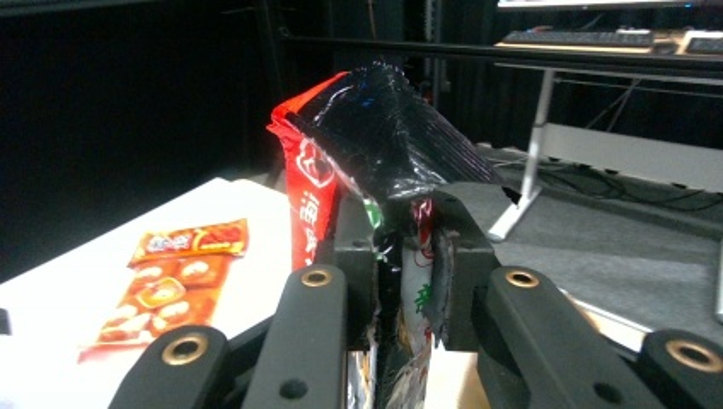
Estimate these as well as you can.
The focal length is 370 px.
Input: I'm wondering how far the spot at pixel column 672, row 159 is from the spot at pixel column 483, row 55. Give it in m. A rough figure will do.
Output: 0.9 m
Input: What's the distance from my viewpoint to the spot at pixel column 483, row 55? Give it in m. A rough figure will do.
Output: 1.0 m
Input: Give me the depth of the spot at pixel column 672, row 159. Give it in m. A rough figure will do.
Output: 1.4 m
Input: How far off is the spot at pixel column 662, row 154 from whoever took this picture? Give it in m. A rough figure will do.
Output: 1.4 m
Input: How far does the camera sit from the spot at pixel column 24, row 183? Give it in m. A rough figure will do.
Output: 1.0 m
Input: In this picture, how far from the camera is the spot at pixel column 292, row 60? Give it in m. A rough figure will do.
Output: 1.6 m
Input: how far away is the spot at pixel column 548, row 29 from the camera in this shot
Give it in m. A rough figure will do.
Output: 1.4 m
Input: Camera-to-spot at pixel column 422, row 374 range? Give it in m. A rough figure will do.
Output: 0.1 m
